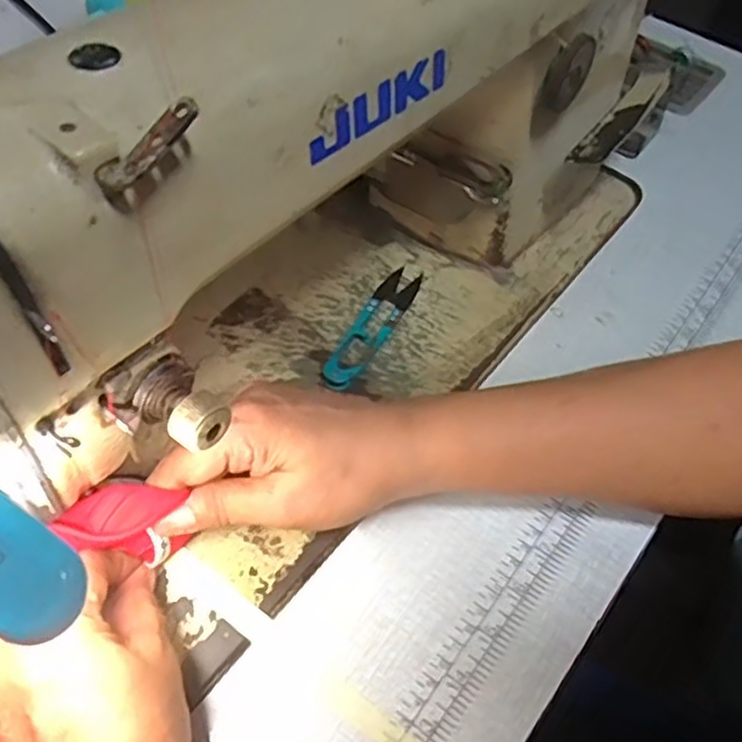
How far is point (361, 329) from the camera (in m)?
0.42
